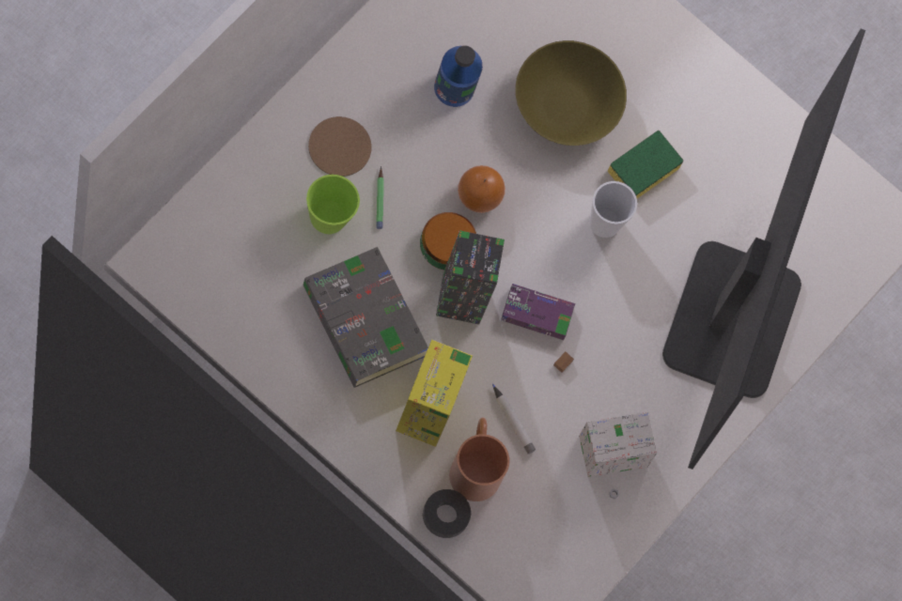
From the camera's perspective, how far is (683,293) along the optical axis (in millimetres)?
5509

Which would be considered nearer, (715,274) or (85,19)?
(715,274)

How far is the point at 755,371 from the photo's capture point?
215.88 inches

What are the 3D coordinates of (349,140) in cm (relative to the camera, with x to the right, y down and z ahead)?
(-15.7, -24.6, 552.5)

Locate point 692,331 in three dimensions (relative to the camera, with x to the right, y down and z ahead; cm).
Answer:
(36.9, 4.8, 549.1)

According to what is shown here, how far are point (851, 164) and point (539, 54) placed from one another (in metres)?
0.520

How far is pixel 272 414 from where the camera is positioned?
17.656 feet

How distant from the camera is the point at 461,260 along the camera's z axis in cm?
528.3

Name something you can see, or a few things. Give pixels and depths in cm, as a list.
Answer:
- coaster (339, 146): 552.0 cm
- cup (332, 203): 548.9 cm

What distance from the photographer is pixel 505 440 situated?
5408mm

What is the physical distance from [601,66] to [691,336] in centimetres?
45.0

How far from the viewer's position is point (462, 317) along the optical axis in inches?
214.33

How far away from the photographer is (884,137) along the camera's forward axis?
653.2 centimetres

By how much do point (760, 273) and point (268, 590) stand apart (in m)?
0.952

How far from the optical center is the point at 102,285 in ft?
16.534

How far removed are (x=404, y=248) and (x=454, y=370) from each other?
0.301 metres

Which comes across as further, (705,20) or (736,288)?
(705,20)

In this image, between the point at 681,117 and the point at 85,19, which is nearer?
the point at 681,117
